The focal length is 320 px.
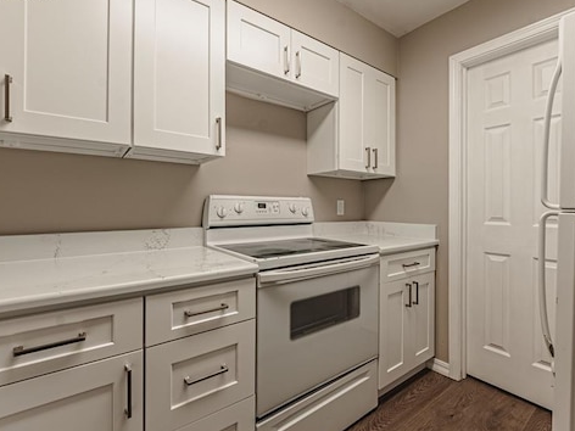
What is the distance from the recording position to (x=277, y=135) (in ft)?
7.18

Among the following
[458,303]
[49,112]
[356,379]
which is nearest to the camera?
[49,112]

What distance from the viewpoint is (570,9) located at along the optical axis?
168 centimetres

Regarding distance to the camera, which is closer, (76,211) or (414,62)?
(76,211)

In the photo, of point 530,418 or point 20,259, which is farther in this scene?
point 530,418

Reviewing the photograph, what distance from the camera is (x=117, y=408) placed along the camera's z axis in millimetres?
1045

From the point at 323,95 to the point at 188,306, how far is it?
5.01 feet

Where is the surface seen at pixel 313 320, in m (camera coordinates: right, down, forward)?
(0.13, 0.52, 1.57)

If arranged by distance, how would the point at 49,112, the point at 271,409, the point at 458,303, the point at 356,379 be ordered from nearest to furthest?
the point at 49,112, the point at 271,409, the point at 356,379, the point at 458,303

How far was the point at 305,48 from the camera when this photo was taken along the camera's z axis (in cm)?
193

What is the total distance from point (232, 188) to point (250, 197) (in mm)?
125

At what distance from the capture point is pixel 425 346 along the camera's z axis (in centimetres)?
221

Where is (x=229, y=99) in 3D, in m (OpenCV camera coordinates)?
(-0.35, -0.71, 1.96)

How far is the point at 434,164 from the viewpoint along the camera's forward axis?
231cm

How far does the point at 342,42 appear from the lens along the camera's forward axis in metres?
2.19

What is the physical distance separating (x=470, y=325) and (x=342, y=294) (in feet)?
3.73

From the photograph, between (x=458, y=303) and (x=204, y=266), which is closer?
(x=204, y=266)

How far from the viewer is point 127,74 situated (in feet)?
4.34

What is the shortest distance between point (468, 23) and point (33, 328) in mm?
2799

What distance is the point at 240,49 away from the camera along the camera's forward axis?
1.65 meters

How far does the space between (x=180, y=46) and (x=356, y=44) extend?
4.44ft

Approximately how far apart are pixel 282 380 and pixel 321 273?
1.63ft

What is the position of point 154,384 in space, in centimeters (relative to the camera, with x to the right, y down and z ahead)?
(-45, 57, 110)
